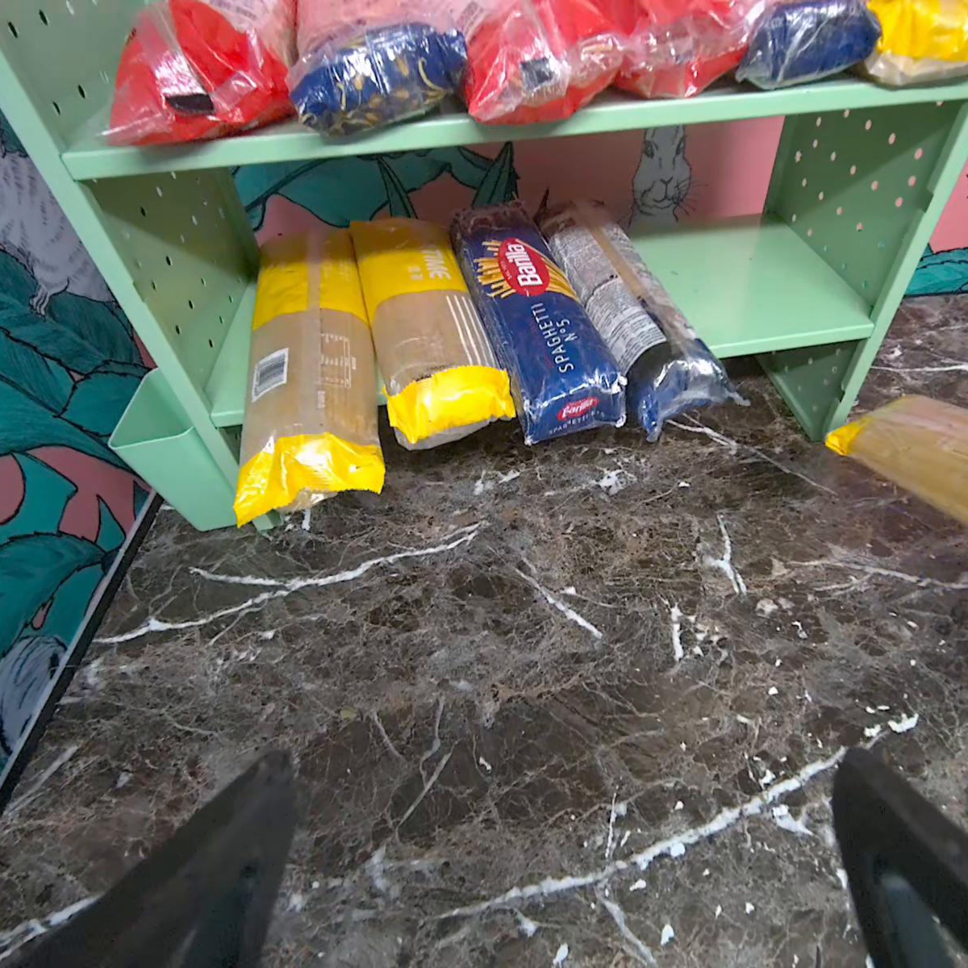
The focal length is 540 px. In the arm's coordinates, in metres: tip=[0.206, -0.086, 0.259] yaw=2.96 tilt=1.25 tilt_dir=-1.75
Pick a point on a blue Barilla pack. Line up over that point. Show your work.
Blue Barilla pack: pixel (568, 377)
Where the gripper would land: (558, 956)
Error right in the image ≈ 0.009 m
Error up in the image ≈ 0.229 m
Image right, in the arm's axes = (cos(yaw), sin(yaw)) = (cos(2.96), sin(2.96)) = (-0.984, 0.181)
Image up, in the arm's axes = (-sin(yaw), cos(yaw)) = (-0.181, -0.984)
Move = error right × image right + error up × image up = 0.009 × (-0.984, 0.181) + 0.229 × (-0.181, -0.984) = (-0.050, -0.224) m
Target = tip + move = (0.206, -0.086) + (-0.050, -0.224) = (0.156, -0.310) m
Distance to move = √((-0.050)² + (-0.224)²) = 0.230 m
Lined up before moving (within 0.02 m)? 0.230 ≥ 0.02, so no
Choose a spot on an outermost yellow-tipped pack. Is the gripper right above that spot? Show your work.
Outermost yellow-tipped pack: pixel (310, 425)
Where the gripper would land: (558, 956)
Error right in the image ≈ -0.136 m
Error up in the image ≈ 0.202 m
Image right, in the arm's axes = (cos(yaw), sin(yaw)) = (cos(2.96), sin(2.96)) = (-0.984, 0.181)
Image up, in the arm's axes = (-sin(yaw), cos(yaw)) = (-0.181, -0.984)
Move = error right × image right + error up × image up = -0.136 × (-0.984, 0.181) + 0.202 × (-0.181, -0.984) = (0.097, -0.223) m
Target = tip + move = (0.206, -0.086) + (0.097, -0.223) = (0.303, -0.309) m
Distance to move = √(0.097² + (-0.223)²) = 0.243 m
Lined up (within 0.02 m)? 0.243 ≥ 0.02, so no
